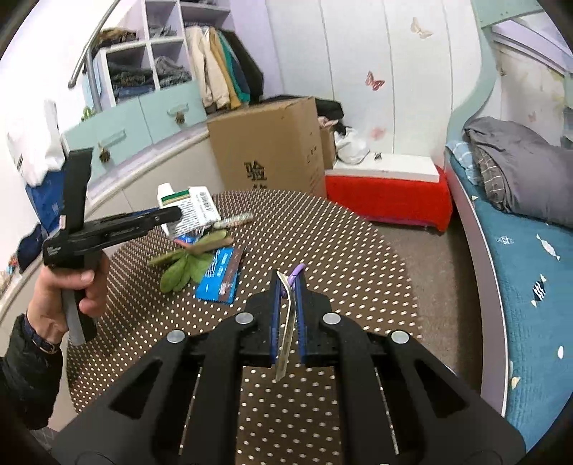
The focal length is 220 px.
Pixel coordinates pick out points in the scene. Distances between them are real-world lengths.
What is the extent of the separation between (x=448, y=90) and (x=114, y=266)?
1.739 metres

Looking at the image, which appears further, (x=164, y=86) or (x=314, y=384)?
(x=164, y=86)

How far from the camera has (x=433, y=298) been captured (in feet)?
2.834

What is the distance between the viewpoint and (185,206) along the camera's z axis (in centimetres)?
26.4

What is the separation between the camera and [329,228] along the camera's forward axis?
334mm

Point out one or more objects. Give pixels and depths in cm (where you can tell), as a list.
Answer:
- thin pale strip (288, 329)
- blue wrapper (220, 275): 26.6 cm
- green leafy scrap (179, 269): 29.9 cm
- small pale wrapper (235, 220): 38.3 cm
- carton (190, 209): 26.7 cm

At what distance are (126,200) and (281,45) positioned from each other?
4.433 feet

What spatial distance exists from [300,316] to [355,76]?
1501 millimetres

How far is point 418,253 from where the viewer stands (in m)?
1.122

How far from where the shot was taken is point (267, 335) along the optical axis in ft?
0.236

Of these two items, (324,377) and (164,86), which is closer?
(324,377)

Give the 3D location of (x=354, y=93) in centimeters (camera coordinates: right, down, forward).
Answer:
(43.8, -83.1, 122.5)

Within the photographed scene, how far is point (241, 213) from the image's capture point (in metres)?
0.419

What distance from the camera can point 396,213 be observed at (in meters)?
1.221

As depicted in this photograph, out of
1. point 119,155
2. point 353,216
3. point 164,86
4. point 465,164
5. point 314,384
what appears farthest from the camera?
point 465,164

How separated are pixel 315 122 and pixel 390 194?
58.5 centimetres

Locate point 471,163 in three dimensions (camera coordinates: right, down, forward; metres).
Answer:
(1.028, -0.321, 0.887)

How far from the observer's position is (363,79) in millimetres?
1140
